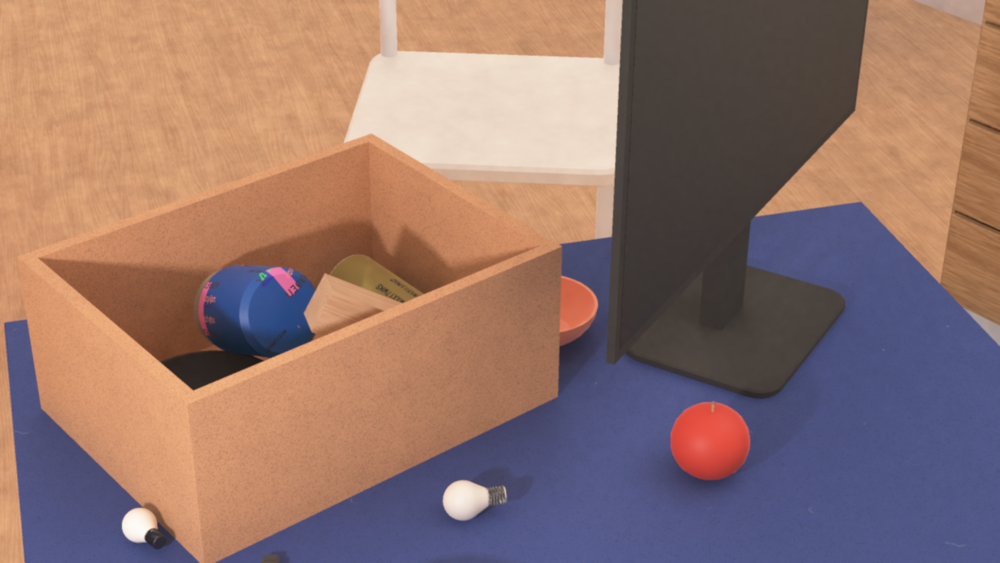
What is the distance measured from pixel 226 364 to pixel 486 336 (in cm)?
27.4

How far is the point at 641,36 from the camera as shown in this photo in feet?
4.56

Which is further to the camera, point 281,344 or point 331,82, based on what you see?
point 331,82

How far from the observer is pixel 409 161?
1766mm

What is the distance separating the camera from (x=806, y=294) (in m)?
1.86

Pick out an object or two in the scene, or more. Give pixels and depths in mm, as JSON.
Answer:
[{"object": "jar", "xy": [254, 309], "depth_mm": 1608}, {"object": "bulb", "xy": [471, 499], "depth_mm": 1529}]

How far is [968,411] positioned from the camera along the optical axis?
66.73 inches

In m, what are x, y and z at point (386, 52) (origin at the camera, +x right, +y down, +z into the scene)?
(-0.192, -0.389, 2.975)

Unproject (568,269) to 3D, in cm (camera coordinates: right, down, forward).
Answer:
(7.5, -1.3, 191.7)

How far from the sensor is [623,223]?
146.3 cm

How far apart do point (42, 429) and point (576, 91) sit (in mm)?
1408

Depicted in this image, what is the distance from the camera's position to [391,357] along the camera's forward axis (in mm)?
1535

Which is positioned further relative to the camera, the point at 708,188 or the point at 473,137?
the point at 473,137

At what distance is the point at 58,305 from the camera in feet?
5.11

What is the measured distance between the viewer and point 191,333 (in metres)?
1.75

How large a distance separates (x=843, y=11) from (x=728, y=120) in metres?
0.29

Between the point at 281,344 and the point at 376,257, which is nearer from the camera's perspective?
the point at 281,344

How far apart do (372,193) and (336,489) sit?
389 millimetres
